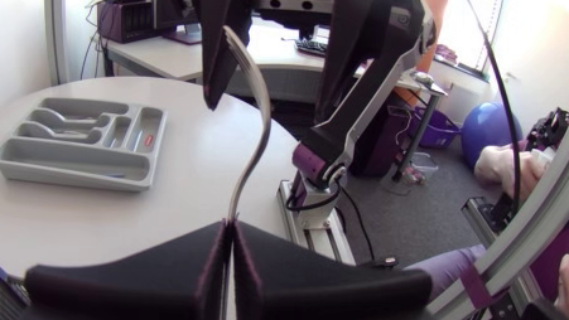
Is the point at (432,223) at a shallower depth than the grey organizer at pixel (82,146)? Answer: Nope.
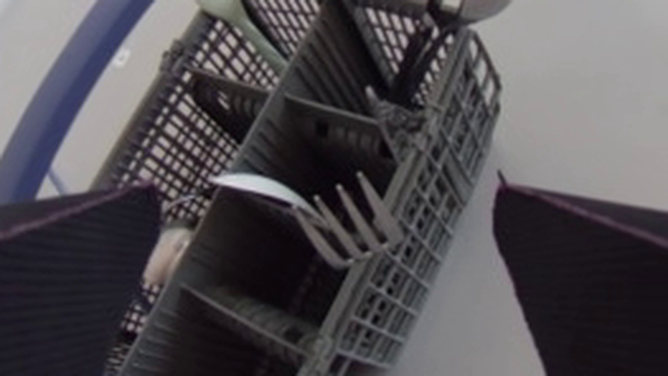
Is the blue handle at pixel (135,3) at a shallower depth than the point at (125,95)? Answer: Yep.
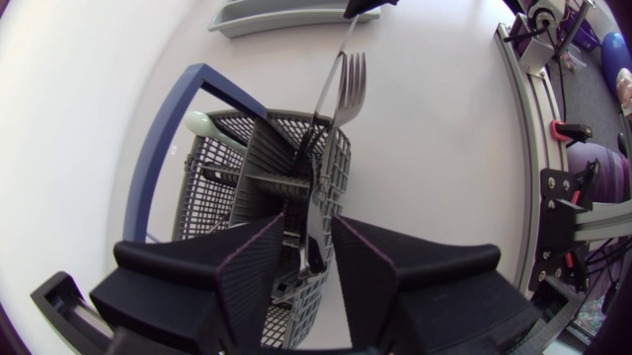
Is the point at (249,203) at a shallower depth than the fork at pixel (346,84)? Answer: Nope.
